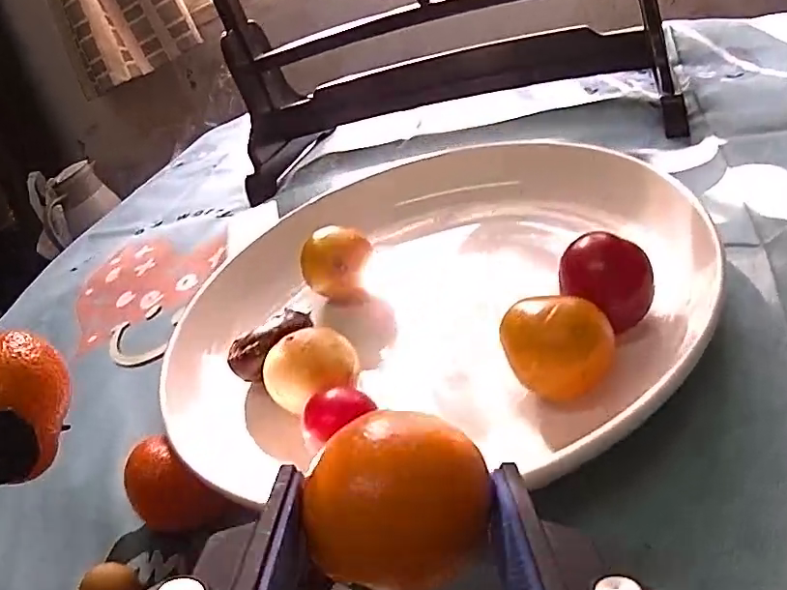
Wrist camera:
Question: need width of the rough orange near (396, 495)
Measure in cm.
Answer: Looks like 3.5cm.

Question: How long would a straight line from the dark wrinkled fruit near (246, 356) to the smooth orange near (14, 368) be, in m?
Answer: The distance is about 0.119m.

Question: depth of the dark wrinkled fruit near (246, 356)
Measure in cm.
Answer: Looks like 25.4cm.

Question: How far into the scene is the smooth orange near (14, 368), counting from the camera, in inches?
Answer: Roughly 5.6in from the viewpoint.

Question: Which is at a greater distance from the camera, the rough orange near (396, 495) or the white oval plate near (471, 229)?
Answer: Looks like the white oval plate.

